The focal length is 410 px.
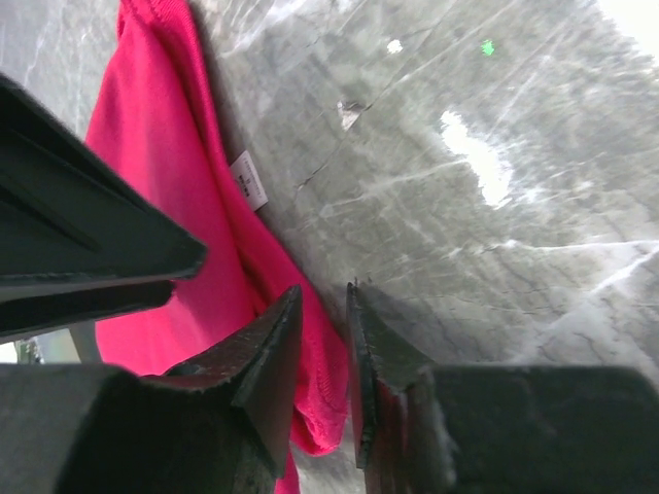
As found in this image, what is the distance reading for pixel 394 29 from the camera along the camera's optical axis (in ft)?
0.386

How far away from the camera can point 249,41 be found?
0.539 feet

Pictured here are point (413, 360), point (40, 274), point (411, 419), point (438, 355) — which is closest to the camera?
point (411, 419)

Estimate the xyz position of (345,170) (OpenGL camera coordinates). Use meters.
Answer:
(0.003, 0.026, -0.142)

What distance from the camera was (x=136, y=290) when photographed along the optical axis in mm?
168

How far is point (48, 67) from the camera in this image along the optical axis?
1.218ft

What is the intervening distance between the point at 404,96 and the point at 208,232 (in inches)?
3.84

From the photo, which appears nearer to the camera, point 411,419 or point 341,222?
point 411,419

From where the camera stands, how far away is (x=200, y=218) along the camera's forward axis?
0.171 m

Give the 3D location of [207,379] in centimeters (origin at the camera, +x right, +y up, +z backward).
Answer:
(-2.1, -2.2, -6.6)

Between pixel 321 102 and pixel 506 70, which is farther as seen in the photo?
pixel 321 102

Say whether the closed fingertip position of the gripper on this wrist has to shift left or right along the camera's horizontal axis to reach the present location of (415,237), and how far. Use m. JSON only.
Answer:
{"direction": "right", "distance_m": 0.030}

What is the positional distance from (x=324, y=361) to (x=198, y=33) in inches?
6.30

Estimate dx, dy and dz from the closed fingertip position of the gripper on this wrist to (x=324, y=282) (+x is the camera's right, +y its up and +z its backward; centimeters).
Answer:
(0.0, 0.3, -1.3)

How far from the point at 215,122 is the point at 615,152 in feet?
0.488

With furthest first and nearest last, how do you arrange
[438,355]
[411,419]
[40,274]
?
[438,355] > [40,274] > [411,419]

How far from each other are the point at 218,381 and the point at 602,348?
89mm

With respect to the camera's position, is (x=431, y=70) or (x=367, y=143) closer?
(x=431, y=70)

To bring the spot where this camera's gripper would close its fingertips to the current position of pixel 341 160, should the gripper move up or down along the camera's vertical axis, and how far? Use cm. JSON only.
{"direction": "up", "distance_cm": 4.8}

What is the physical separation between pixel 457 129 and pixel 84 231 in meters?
0.114

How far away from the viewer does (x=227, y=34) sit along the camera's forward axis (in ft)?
0.570

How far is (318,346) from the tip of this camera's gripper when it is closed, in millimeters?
21

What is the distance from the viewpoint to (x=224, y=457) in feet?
0.207

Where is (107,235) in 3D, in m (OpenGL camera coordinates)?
(-0.072, 0.003, -0.126)

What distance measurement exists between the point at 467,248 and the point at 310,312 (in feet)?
0.224

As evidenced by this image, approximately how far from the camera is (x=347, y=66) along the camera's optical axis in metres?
0.132

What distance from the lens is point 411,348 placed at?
89 mm
